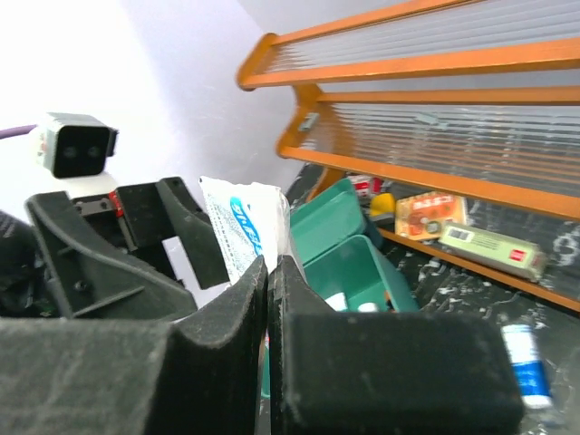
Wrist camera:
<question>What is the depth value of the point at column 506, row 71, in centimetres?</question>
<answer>26.0 cm</answer>
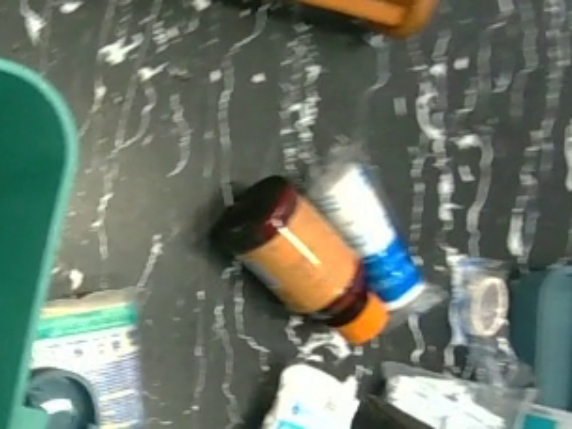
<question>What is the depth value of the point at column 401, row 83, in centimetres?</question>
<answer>46.7 cm</answer>
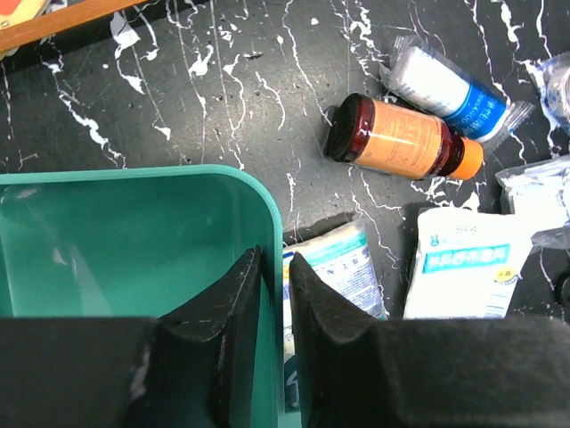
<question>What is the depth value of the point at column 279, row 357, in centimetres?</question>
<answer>12.3 cm</answer>
